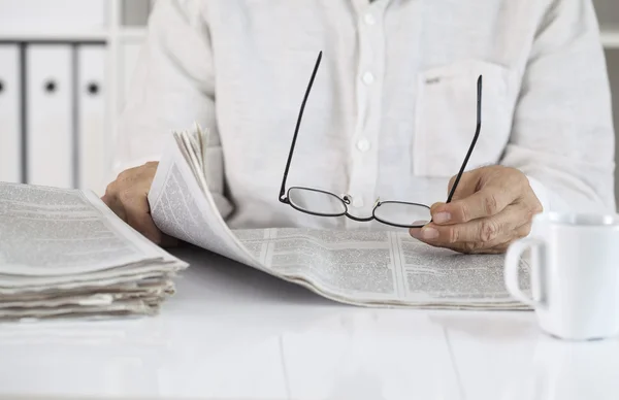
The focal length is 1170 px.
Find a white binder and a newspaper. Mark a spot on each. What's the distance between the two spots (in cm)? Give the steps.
White binder: pixel (92, 119), depth ≈ 158.6 cm
Newspaper: pixel (325, 251), depth ≈ 91.5 cm
Difference across the image ≈ 34.1 cm
Depth difference = 158.6 - 91.5 = 67.1 cm
Distance = √(difference across the image² + depth difference²) = √(34.1² + 67.1²) = 75.3 cm
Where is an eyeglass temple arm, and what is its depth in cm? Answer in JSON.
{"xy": [297, 130], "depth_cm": 97.8}
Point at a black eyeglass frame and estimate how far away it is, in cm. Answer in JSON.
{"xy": [378, 204], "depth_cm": 97.1}
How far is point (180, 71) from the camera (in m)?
1.260
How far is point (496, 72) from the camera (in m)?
1.231
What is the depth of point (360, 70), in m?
1.222
